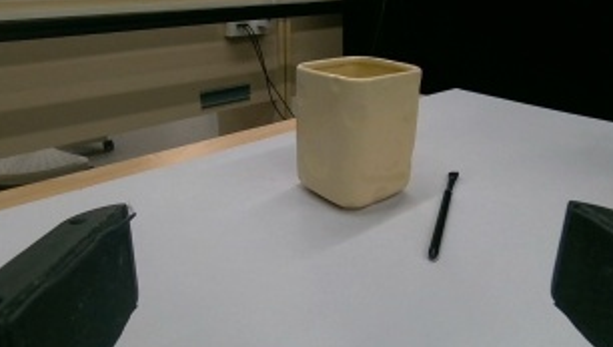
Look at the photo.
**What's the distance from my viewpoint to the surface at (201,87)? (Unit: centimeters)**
Approximately 157.3 centimeters.

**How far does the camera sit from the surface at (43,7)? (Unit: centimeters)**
Around 115.5 centimeters.

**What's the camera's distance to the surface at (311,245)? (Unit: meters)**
Close to 0.314 meters.

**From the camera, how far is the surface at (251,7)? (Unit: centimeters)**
The camera is 133.5 centimeters from the surface at (251,7).

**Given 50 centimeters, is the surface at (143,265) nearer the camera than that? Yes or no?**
yes

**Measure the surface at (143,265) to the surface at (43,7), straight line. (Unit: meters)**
Looks like 1.162 meters.

